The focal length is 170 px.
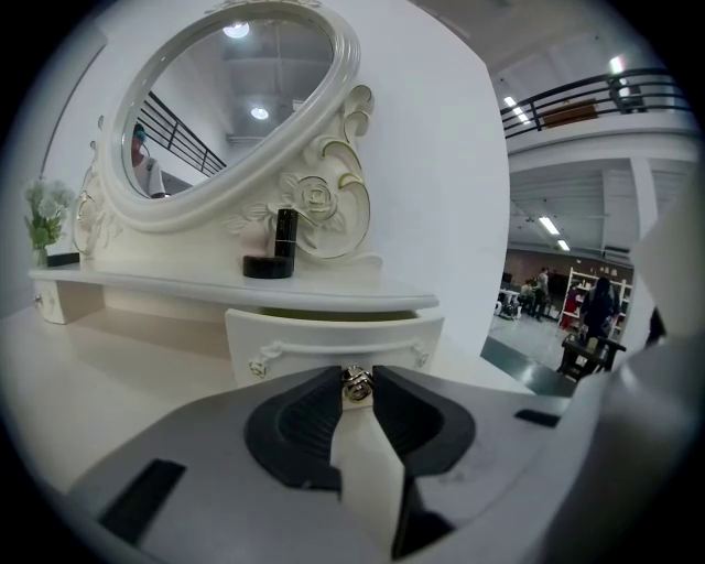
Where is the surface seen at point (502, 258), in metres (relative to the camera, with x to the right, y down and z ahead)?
(0.528, -0.085, 0.472)

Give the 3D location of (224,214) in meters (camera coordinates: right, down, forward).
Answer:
(-0.180, -0.094, 0.185)

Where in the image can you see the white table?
(99, 386)

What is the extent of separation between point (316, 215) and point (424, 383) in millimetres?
210

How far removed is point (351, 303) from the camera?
11.7cm

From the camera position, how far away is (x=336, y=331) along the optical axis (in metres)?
0.100

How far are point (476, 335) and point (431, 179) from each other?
1.733 feet

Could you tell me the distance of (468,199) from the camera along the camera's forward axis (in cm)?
36.2

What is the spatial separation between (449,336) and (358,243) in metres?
0.415

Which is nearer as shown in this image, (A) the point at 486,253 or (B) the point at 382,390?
(B) the point at 382,390

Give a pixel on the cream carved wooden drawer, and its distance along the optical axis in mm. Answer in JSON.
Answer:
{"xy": [320, 334], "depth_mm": 99}

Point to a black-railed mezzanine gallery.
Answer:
[583, 93]

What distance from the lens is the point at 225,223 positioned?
0.190 meters

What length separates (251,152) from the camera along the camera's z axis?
0.551ft

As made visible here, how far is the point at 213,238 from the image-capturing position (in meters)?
0.190

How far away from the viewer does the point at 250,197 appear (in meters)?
0.191

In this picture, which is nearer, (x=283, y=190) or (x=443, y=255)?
(x=283, y=190)

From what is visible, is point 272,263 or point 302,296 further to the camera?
point 272,263

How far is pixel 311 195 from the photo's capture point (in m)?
0.198

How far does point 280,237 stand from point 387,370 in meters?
0.170
